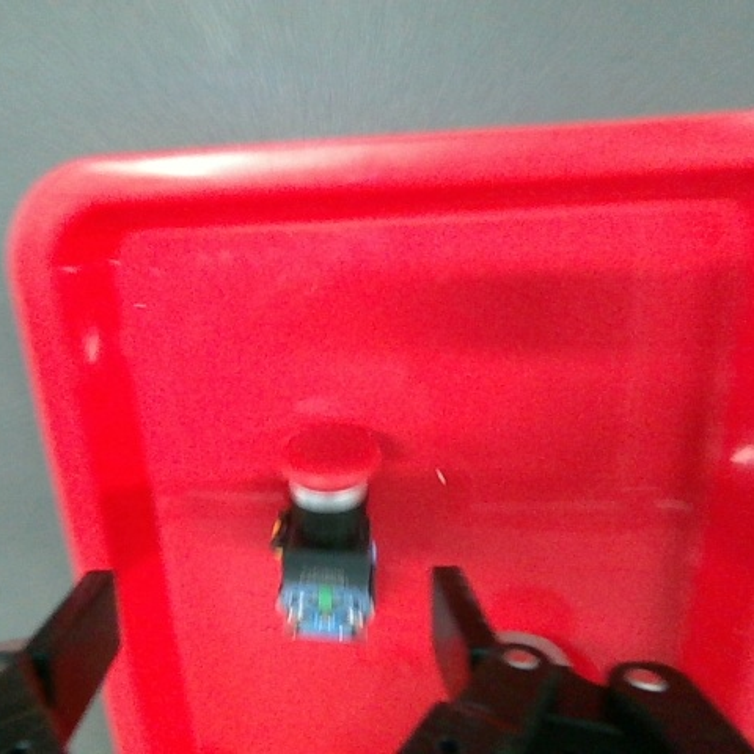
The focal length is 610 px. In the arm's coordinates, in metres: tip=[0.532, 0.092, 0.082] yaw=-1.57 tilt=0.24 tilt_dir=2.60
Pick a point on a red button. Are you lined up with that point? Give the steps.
Red button: pixel (332, 456)
Where the gripper would land: (305, 511)
Gap right in the image ≈ 0.009 m
Gap up in the image ≈ 0.014 m
Image right, in the arm's axes = (cos(yaw), sin(yaw)) = (cos(-1.57), sin(-1.57)) = (0.001, -1.000)
Image up, in the arm's axes = (-sin(yaw), cos(yaw)) = (1.000, 0.001)
Move = gap right × image right + gap up × image up = 0.009 × (0.001, -1.000) + 0.014 × (1.000, 0.001) = (0.014, -0.009) m
New position = tip + move = (0.532, 0.092) + (0.014, -0.009) = (0.546, 0.083) m
Distance to move = √(0.014² + (-0.009)²) = 0.017 m
Lined up (within 0.02 m)? 0.017 < 0.02, so yes
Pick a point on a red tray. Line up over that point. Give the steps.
Red tray: pixel (558, 314)
Where the gripper would land: (305, 511)
Gap right in the image ≈ 0.088 m
Gap up in the image ≈ 0.067 m
Image right, in the arm's axes = (cos(yaw), sin(yaw)) = (cos(-1.57), sin(-1.57)) = (0.001, -1.000)
Image up, in the arm's axes = (-sin(yaw), cos(yaw)) = (1.000, 0.001)
Move = gap right × image right + gap up × image up = 0.088 × (0.001, -1.000) + 0.067 × (1.000, 0.001) = (0.067, -0.088) m
New position = tip + move = (0.532, 0.092) + (0.067, -0.088) = (0.599, 0.004) m
Distance to move = √(0.067² + (-0.088)²) = 0.111 m
Lined up before the move (within 0.02 m)? 0.111 ≥ 0.02, so no
